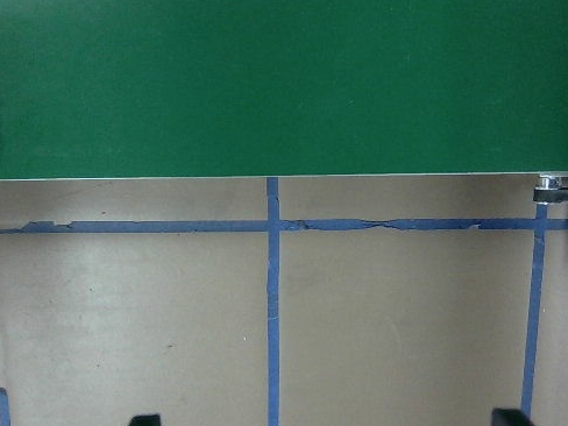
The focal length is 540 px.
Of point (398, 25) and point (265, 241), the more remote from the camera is point (265, 241).
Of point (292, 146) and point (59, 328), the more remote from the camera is point (59, 328).
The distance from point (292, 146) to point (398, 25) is 0.113 meters.
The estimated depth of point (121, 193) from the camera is 0.464 meters.
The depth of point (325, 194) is 0.469 meters.
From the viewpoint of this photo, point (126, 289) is 0.476 meters away.
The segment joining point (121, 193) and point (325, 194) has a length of 0.175 meters.
